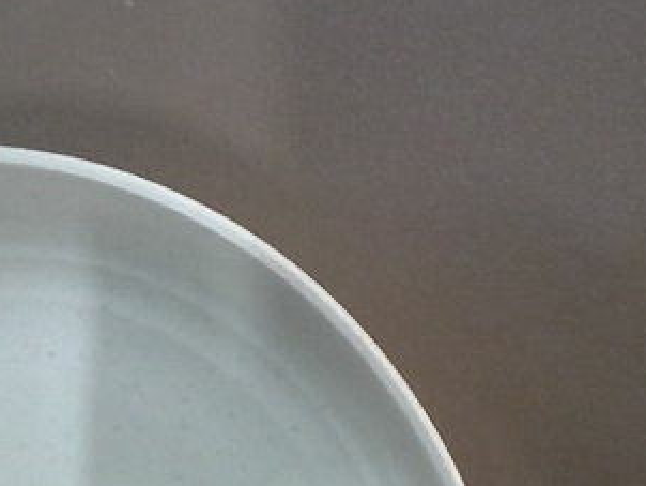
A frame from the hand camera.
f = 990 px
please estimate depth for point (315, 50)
Approximately 0.199 metres.

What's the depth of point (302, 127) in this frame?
Approximately 0.199 metres.

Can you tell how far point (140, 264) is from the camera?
Approximately 0.192 metres.

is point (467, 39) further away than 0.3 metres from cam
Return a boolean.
False

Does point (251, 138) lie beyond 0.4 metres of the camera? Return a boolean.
False

